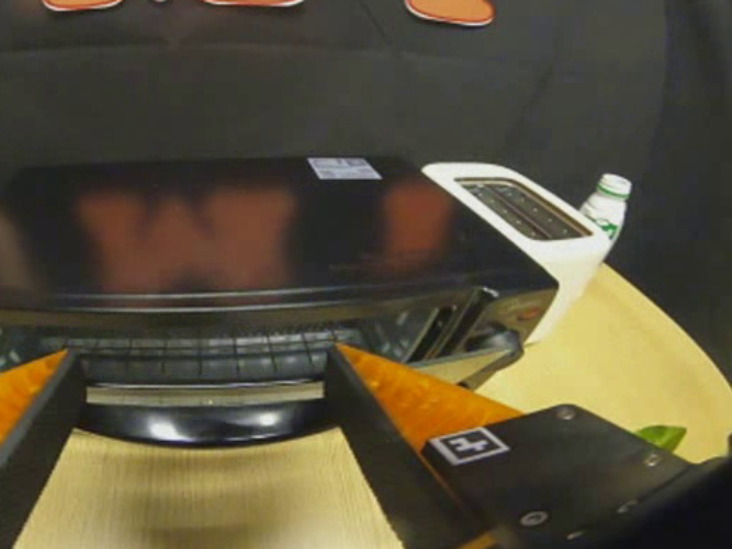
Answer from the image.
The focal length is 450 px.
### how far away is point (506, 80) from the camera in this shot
approximately 25.1 in

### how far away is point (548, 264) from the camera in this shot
approximately 14.9 in

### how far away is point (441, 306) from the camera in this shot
approximately 9.8 in

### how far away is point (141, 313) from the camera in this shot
approximately 7.4 in

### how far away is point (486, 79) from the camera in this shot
approximately 24.6 in

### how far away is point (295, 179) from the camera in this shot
approximately 14.5 in

